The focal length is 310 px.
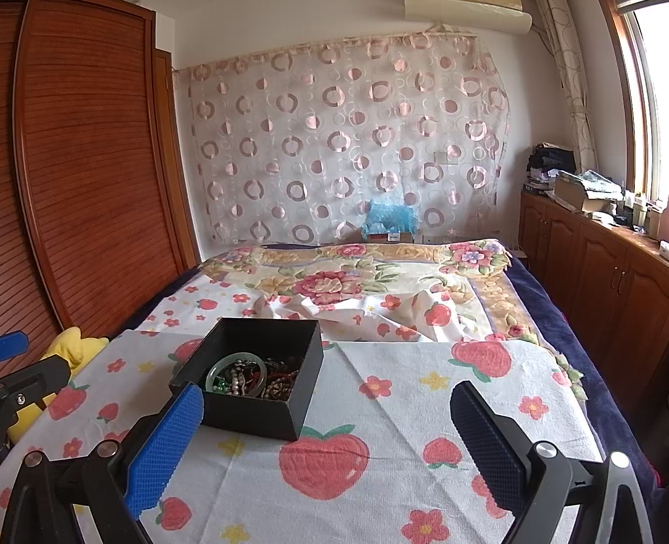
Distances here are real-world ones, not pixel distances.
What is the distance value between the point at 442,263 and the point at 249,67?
1.803 m

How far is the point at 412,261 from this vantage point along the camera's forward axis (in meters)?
1.282

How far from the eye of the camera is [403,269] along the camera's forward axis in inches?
47.93

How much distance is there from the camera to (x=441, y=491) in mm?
183

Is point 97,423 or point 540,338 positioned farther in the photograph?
point 540,338

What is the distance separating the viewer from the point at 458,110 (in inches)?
65.87

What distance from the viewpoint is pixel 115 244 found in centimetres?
90.7

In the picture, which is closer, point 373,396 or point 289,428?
point 289,428

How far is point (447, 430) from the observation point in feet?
0.783

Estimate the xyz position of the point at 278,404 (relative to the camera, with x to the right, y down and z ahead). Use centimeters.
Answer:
(-4.5, 10.5, 22.5)

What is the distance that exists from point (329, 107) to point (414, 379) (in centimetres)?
192.3

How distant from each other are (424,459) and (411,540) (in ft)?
0.250

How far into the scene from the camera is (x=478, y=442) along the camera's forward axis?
7.4 cm

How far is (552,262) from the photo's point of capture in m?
1.458

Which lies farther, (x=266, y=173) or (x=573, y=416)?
(x=266, y=173)

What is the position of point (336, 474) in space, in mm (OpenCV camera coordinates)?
(3, 165, 210)

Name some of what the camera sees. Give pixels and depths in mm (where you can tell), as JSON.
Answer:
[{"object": "black open box", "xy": [249, 414], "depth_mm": 238}, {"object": "yellow plush toy", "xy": [71, 348], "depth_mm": 472}, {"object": "pale green bangle", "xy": [230, 362]}, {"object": "flower-and-strawberry cloth", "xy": [378, 462], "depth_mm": 219}]

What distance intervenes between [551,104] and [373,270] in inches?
73.01
